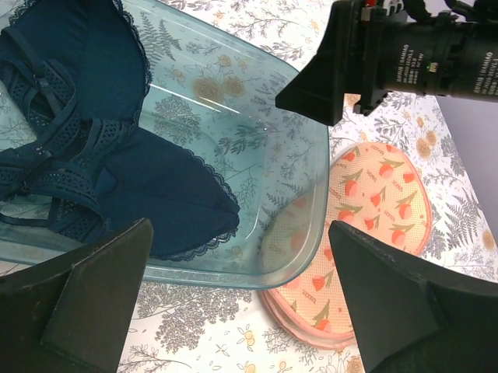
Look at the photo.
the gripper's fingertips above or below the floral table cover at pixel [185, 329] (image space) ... above
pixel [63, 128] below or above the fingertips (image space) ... above
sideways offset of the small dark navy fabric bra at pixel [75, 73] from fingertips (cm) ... left by 15.7
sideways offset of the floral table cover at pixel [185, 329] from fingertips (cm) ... left by 5.8
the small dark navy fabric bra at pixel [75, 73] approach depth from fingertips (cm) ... 18.2
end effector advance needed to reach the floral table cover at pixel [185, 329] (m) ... 0.007
